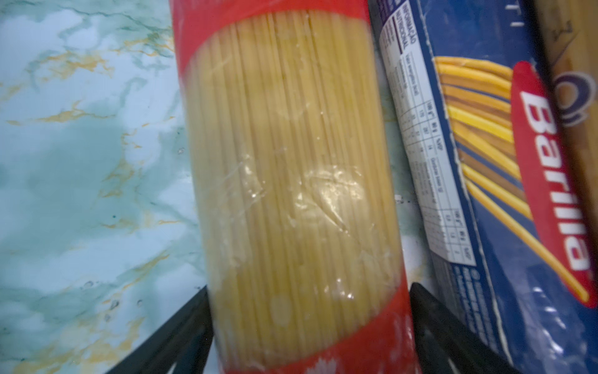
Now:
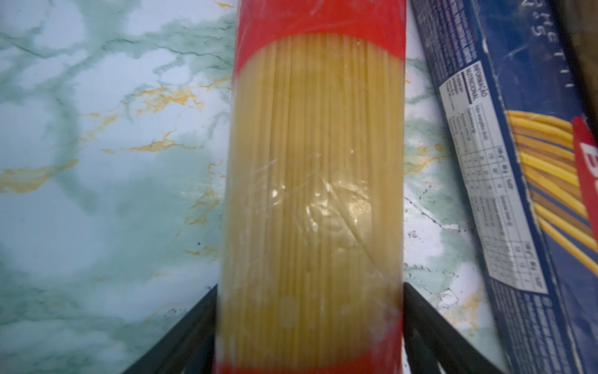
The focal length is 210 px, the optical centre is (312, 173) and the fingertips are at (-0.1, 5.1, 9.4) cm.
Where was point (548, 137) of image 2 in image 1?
[481, 86]
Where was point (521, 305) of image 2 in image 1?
[452, 279]
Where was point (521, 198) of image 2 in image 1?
[450, 160]
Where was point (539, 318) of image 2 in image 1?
[468, 292]
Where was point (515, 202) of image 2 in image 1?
[445, 165]
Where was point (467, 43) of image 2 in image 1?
out of view
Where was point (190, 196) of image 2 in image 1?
[103, 168]
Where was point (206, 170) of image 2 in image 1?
[119, 140]
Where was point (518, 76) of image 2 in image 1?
[448, 13]
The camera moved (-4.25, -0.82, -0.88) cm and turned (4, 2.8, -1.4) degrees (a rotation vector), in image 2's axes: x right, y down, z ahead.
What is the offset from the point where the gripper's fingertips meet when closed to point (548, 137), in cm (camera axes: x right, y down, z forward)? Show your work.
Same point in image 1: (481, 86)
Lens distortion: small
With the camera's turn undone = (481, 86) rotated by (-4, -2.8, 1.4) degrees = (463, 109)
Disparity in x = 463 − 548 = -85 px
Pixels from centre = 463 − 312 = 151 px
Depth = (focal length × move right − pixels from centre × move ahead) / disparity = (210 × (-4.25) − 151 × (-0.88)) / (-85) = (-892.5 − (-132.88)) / (-85) = -759.62 / (-85) = 8.9 cm
Right of the camera = (x − centre x) × depth / focal length = (548 − 312) × 8.9 / 210 = 10.0 cm
Down from the camera = (y − centre y) × depth / focal length = (137 − 173) × 8.9 / 210 = -1.5 cm
Offset = (right, down, depth) − fingertips = (10.0, -1.5, 8.9) − (-0.1, 5.1, 9.4) = (10.1, -6.6, -0.5) cm
Is that point where the fingertips would close? no
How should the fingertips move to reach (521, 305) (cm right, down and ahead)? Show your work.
Same point in image 1: (452, 279)
Lens distortion: small
With the camera's turn undone = (452, 279) rotated by (-4, -2.8, 1.4) degrees = (440, 298)
Disparity in x = 440 − 521 = -81 px
Pixels from centre = 440 − 312 = 128 px
Depth = (focal length × move right − pixels from centre × move ahead) / disparity = (210 × (-4.25) − 128 × (-0.88)) / (-81) = (-892.5 − (-112.64)) / (-81) = -779.86 / (-81) = 9.6 cm
Right of the camera ≈ 9.6 cm
Down from the camera ≈ 5.7 cm
Offset = (right, down, depth) − fingertips = (9.6, 5.7, 9.6) − (-0.1, 5.1, 9.4) = (9.7, 0.6, 0.2) cm
Is that point where the fingertips would close? no
